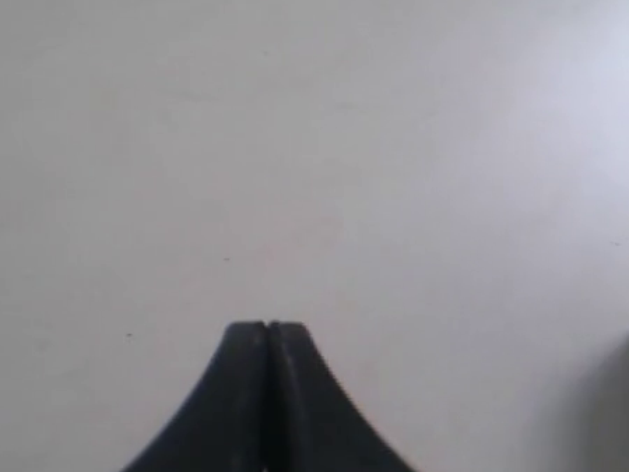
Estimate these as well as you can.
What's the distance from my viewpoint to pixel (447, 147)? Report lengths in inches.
approx. 10.8 inches
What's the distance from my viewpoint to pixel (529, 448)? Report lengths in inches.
approx. 9.7 inches
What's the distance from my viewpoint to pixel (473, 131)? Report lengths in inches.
approx. 11.1 inches
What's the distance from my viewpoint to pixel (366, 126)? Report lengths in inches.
approx. 10.4 inches
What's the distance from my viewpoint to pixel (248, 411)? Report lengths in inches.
approx. 3.4 inches
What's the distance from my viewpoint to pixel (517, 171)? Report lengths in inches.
approx. 11.1 inches
